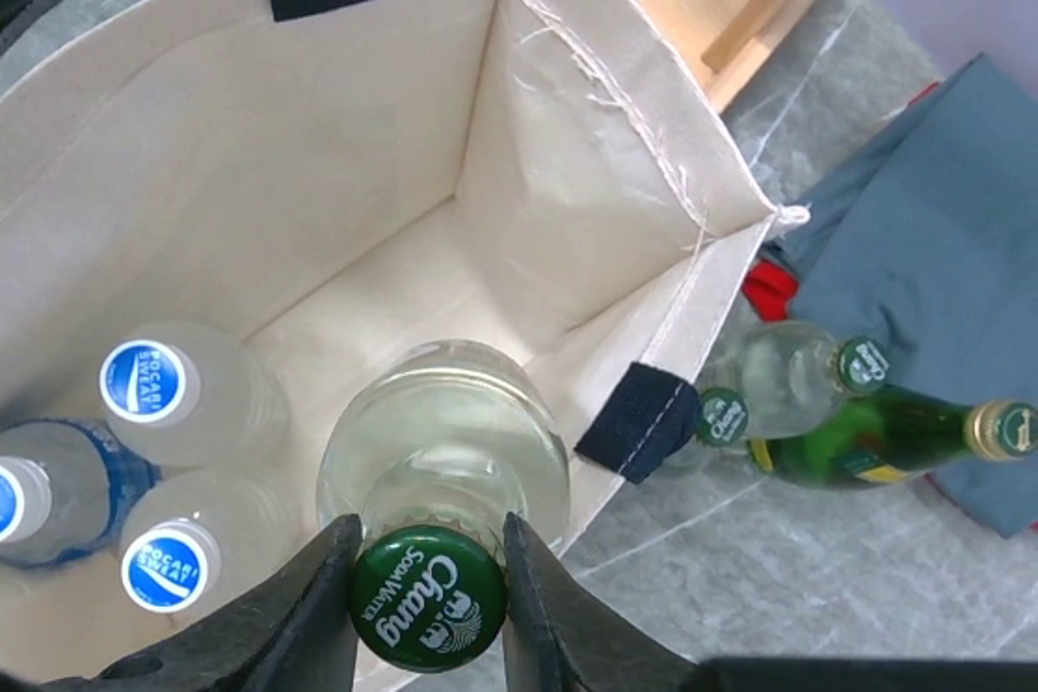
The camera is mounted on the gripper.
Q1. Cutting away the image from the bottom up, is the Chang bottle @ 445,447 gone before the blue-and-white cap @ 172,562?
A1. No.

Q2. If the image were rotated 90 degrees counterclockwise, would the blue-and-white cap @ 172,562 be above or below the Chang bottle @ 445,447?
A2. Below.

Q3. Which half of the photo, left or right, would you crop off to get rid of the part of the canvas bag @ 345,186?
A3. Left.

